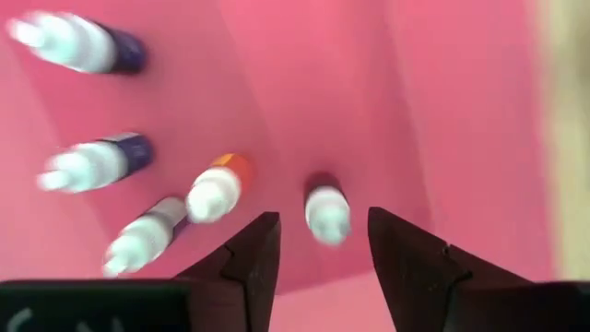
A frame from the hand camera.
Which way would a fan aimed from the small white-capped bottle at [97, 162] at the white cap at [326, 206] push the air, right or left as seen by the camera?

Right.

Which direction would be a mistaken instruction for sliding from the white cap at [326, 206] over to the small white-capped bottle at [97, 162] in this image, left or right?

Right.

